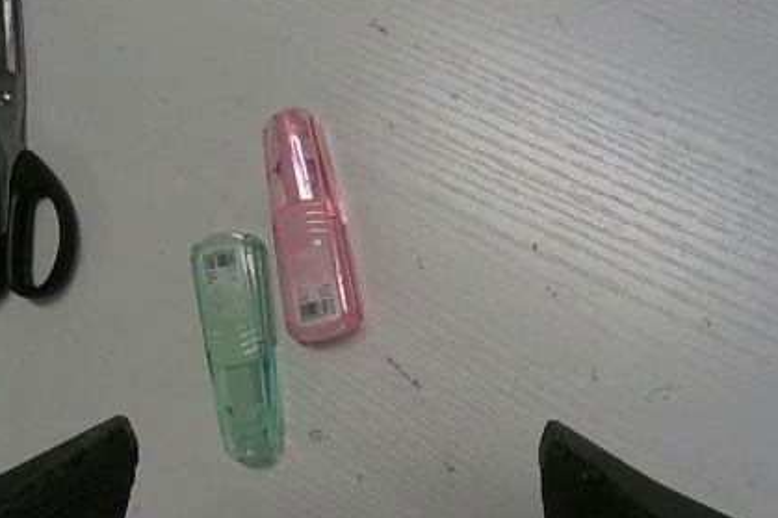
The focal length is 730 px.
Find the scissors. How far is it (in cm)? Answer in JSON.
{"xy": [4, 184], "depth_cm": 30.2}
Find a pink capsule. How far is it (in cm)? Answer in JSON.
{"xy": [318, 288], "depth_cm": 25.5}
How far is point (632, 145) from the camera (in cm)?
23.9
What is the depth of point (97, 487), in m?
0.128
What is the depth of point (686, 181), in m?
0.235
